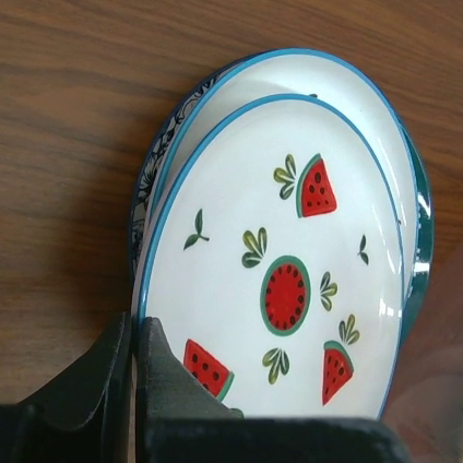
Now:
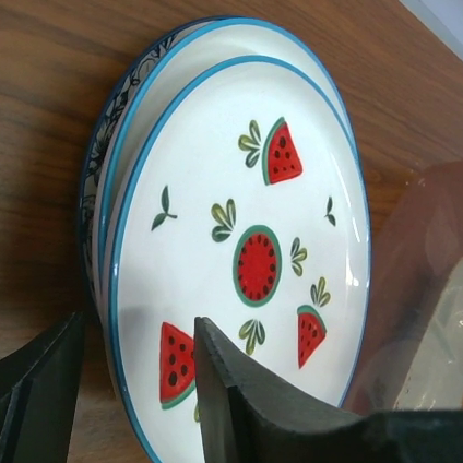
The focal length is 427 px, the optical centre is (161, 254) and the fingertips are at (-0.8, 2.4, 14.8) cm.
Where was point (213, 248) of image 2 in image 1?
[242, 273]
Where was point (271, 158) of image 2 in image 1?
[305, 192]
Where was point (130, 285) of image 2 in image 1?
[161, 300]
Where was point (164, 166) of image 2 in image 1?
[199, 191]
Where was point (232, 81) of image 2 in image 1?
[268, 116]
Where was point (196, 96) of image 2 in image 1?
[231, 130]
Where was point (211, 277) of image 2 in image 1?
[238, 302]
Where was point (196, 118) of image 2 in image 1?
[231, 149]
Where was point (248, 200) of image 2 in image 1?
[280, 230]
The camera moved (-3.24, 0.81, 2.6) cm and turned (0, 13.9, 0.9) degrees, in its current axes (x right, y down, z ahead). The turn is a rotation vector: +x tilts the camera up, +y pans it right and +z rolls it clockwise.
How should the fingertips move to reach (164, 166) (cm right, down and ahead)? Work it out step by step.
Same point in image 1: (199, 191)
Lens distortion: small
Without the rotation = (199, 191) rotated by (0, -13.9, -0.9) degrees = (94, 191)
Shift in x = 94 − 164 = -70 px
Pixels from centre = 94 − 161 = -67 px
Depth = (focal length × move right − pixels from centre × move ahead) / shift = (427 × (-3.24) − (-67) × 2.6) / (-70) = (-1383.48 − (-174.2)) / (-70) = -1209.28 / (-70) = 17.3 cm
Right of the camera = (x − centre x) × depth / focal length = (164 − 161) × 17.3 / 427 = 0.1 cm
Down from the camera = (y − centre y) × depth / focal length = (166 − 254) × 17.3 / 427 = -3.6 cm
Offset = (right, down, depth) − fingertips = (0.1, -3.6, 17.3) − (-0.8, 2.4, 14.8) = (0.9, -6.0, 2.5) cm
Would closing now pinch that exact spot? no
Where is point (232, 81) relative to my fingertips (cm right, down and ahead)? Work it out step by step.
Same point in image 1: (268, 116)
Lens distortion: small
Without the rotation = (268, 116) rotated by (0, -13.9, -0.9) degrees = (160, 119)
Shift in x = 160 − 232 = -72 px
Pixels from centre = 160 − 161 = -1 px
Depth = (focal length × move right − pixels from centre × move ahead) / shift = (427 × (-3.24) − (-1) × 2.6) / (-72) = (-1383.48 − (-2.6)) / (-72) = -1380.88 / (-72) = 19.2 cm
Right of the camera = (x − centre x) × depth / focal length = (232 − 161) × 19.2 / 427 = 3.2 cm
Down from the camera = (y − centre y) × depth / focal length = (81 − 254) × 19.2 / 427 = -7.8 cm
Offset = (right, down, depth) − fingertips = (3.2, -7.8, 19.2) − (-0.8, 2.4, 14.8) = (4.0, -10.2, 4.4) cm
Would closing now pinch that exact spot? no
